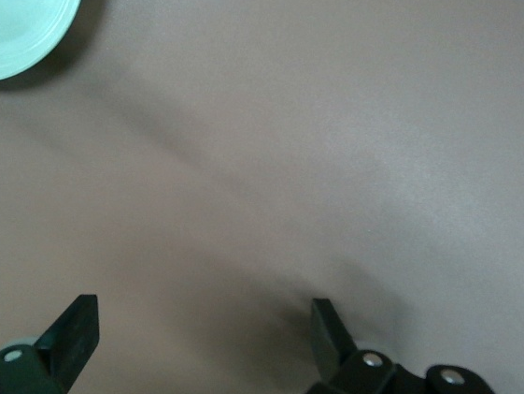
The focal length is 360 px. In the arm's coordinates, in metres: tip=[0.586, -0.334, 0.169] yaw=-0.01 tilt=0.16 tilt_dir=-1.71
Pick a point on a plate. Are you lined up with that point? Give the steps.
Plate: pixel (15, 22)
Spot straight below the gripper: (220, 202)
Offset right in the image ≈ -0.161 m
Offset up in the image ≈ 0.157 m
Image right, in the arm's axes = (cos(yaw), sin(yaw)) = (cos(-0.01), sin(-0.01)) = (1.000, -0.010)
Image up, in the arm's axes = (-sin(yaw), cos(yaw)) = (0.010, 1.000)
Move = offset right * image right + offset up * image up = -0.161 * (1.000, -0.010) + 0.157 * (0.010, 1.000) = (-0.159, 0.159) m
Goal = tip + move = (0.586, -0.334) + (-0.159, 0.159) = (0.427, -0.175) m
Length of the move = sqrt((-0.159)^2 + 0.159^2) = 0.225 m
Lined up (within 0.02 m)? 0.225 >= 0.02, so no
